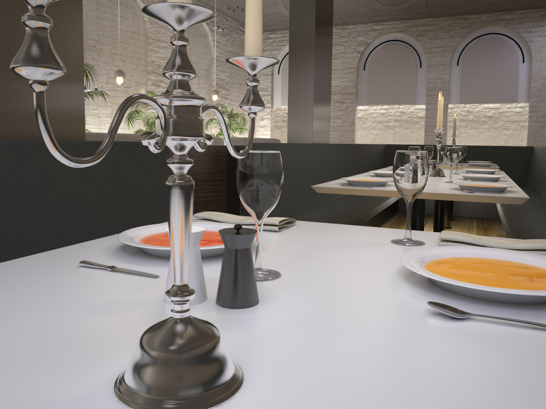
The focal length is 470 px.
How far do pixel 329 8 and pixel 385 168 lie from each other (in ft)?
7.57

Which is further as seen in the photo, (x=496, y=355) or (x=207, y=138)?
(x=496, y=355)

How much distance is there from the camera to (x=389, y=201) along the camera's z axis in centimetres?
483

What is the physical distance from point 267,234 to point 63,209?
780mm

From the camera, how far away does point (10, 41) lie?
6.23 ft

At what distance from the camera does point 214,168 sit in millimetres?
2853

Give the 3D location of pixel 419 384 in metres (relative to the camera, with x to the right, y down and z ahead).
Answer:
(0.15, 0.20, 0.48)

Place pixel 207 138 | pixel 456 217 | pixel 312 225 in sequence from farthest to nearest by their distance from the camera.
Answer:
pixel 456 217, pixel 312 225, pixel 207 138

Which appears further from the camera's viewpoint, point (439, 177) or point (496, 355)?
point (439, 177)

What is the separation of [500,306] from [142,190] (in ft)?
5.11

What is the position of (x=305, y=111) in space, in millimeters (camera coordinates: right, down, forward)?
(378, -851, 5452)

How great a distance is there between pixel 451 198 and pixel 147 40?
22.9ft

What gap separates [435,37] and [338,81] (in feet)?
7.86

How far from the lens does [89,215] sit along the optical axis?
1711 mm

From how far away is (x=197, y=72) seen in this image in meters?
9.62

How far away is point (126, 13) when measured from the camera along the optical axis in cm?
763

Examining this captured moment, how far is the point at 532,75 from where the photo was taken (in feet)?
32.8

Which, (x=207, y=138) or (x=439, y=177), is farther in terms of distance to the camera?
(x=439, y=177)

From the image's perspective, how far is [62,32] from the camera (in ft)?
6.99

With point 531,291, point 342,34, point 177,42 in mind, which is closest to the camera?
point 177,42

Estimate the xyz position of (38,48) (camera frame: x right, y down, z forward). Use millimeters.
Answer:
(-150, -87, 302)

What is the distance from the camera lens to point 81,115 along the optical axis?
2259mm

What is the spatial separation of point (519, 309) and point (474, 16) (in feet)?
36.6
